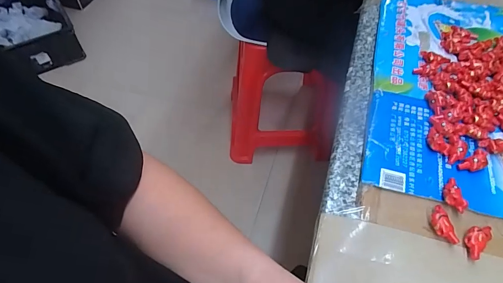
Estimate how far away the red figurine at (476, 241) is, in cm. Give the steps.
Edges: (490, 226), (469, 258)
Physical span ≈ 3.6 cm
Span in pixels = sqrt((490 - 469)^2 + (258 - 226)^2) = 38 px
Focal length ≈ 330 px
Depth = focal length * physical span / span in pixels = 330 * 3.6 / 38 = 31.3 cm
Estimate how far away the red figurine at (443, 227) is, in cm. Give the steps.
Edges: (435, 205), (454, 244)
Physical span ≈ 4.2 cm
Span in pixels = sqrt((454 - 435)^2 + (244 - 205)^2) = 43 px
Depth = focal length * physical span / span in pixels = 330 * 4.2 / 43 = 32.2 cm
